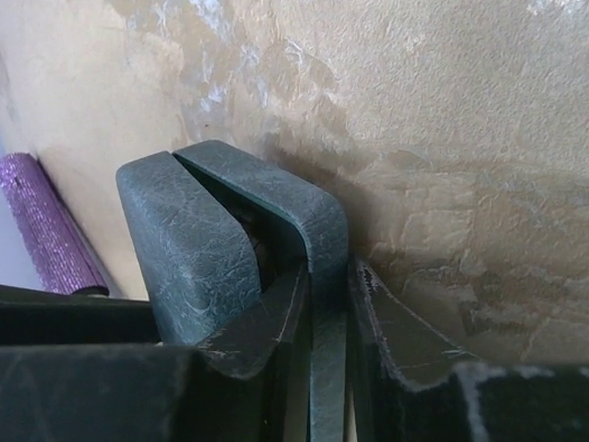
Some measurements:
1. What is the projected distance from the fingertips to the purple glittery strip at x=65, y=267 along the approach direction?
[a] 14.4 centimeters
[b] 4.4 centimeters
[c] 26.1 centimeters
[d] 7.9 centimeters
[a] 14.4 centimeters
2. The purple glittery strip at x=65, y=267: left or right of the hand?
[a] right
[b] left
[b] left
